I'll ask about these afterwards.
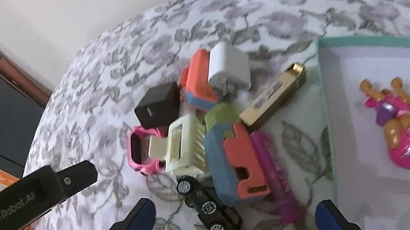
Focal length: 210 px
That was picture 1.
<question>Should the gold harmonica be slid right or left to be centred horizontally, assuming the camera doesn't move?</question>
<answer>left</answer>
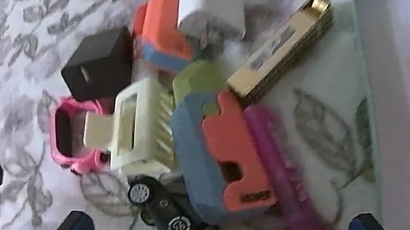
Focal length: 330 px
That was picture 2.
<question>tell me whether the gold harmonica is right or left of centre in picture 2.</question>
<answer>right</answer>
